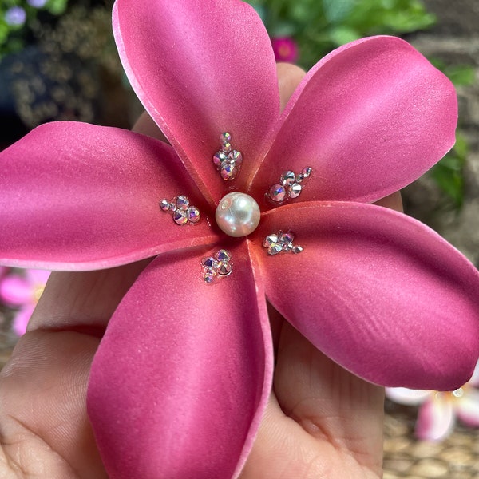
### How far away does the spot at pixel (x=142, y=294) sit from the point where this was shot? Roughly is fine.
7 inches

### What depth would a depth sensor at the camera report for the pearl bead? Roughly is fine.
7 inches

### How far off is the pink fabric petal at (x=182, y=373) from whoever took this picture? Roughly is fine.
7 inches

